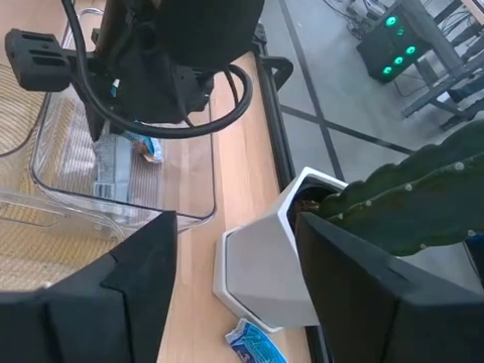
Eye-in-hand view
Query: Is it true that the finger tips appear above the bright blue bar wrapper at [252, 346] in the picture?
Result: yes
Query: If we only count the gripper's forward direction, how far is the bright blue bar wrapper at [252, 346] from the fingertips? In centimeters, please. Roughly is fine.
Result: 15
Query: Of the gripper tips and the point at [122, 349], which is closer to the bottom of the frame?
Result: the point at [122, 349]
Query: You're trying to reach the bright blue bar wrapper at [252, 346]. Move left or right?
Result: right
